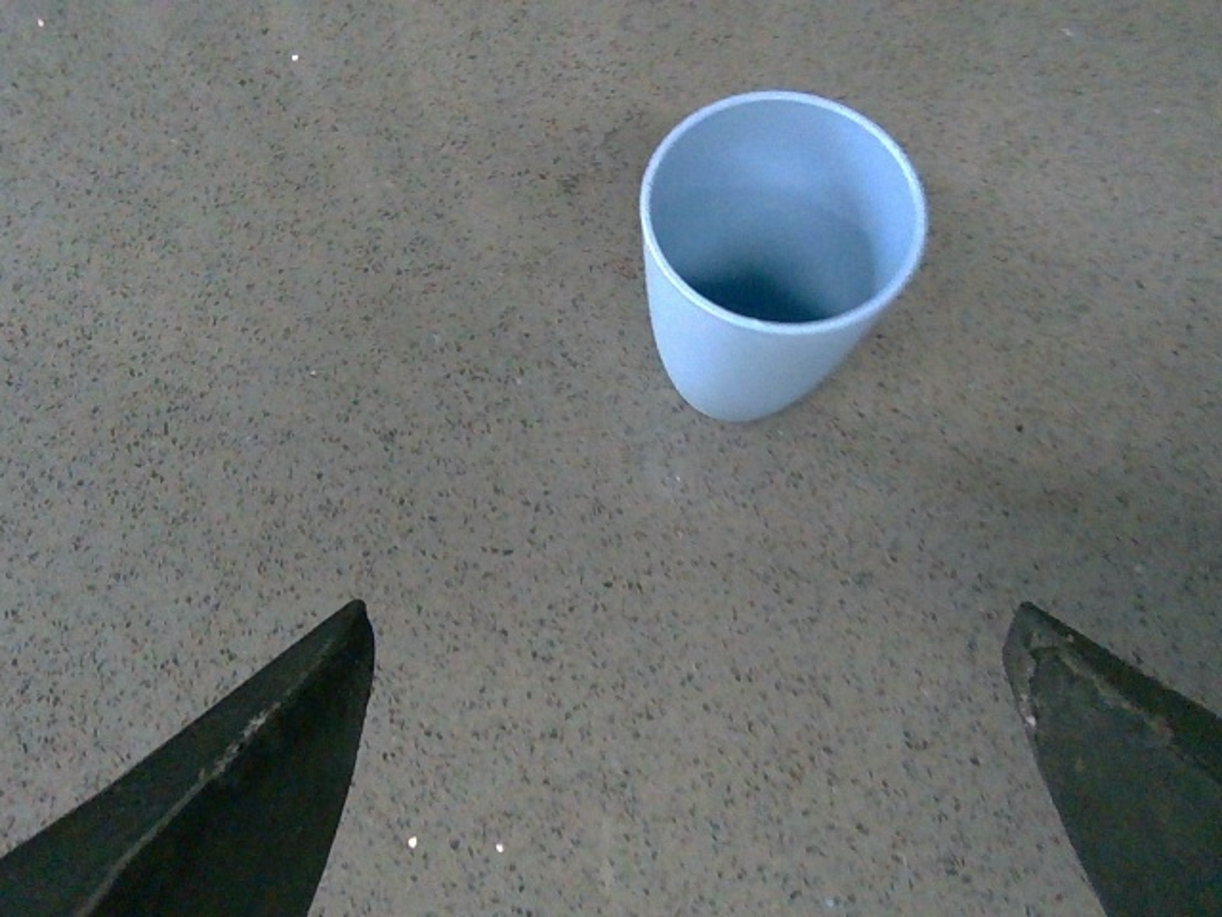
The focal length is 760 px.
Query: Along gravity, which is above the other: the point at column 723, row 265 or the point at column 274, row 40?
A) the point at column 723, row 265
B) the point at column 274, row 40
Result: A)
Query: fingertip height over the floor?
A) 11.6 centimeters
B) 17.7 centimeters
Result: B)
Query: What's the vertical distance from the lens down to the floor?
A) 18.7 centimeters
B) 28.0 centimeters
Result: B)
